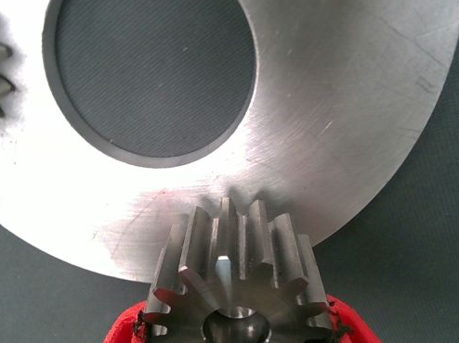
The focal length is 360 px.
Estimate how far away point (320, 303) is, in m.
0.07
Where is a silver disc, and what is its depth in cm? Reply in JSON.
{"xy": [352, 68], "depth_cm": 8.2}
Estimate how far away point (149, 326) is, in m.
0.08
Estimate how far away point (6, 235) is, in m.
0.12
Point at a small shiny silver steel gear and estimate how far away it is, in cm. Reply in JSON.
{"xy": [237, 299], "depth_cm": 7.6}
